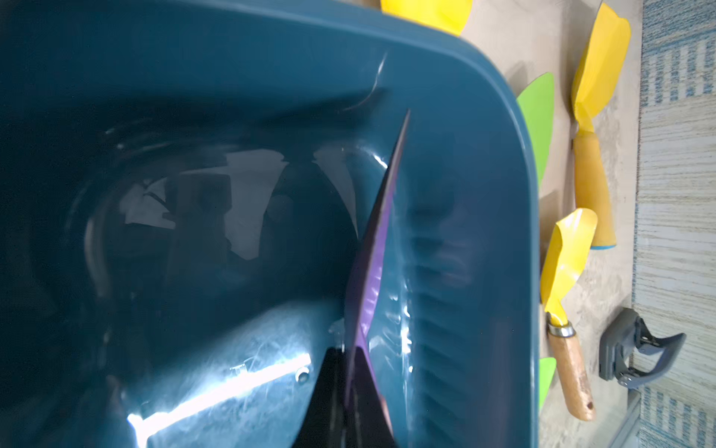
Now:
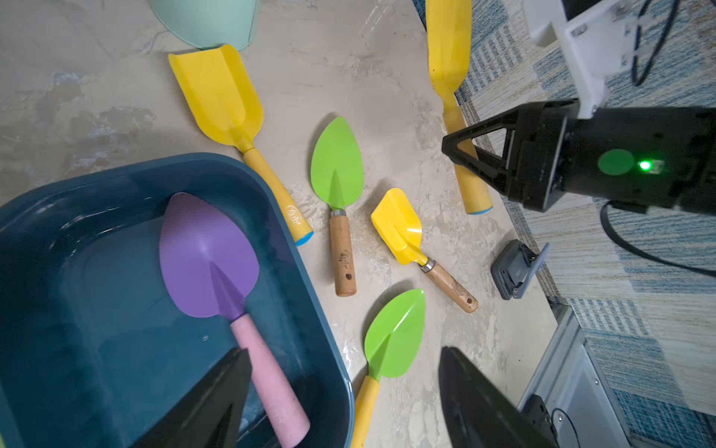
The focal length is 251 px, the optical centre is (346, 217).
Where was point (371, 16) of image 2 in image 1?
out of view
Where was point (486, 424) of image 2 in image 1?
on the gripper
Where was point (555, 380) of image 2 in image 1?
out of view
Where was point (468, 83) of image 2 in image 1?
[651, 87]
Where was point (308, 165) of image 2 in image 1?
hidden
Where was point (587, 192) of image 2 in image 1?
moved
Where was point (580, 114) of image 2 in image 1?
moved
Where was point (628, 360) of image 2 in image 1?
out of view
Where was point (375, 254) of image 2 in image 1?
hidden
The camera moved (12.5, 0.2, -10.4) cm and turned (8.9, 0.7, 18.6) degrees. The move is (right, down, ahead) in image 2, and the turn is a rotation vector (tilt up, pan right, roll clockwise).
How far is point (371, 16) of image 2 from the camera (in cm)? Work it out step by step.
Match in image 1: out of view, so can't triangulate
Estimated depth: about 40.6 cm
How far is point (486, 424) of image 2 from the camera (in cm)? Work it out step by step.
Match in image 1: it moves with the camera, so can't triangulate
Estimated depth: about 6.6 cm
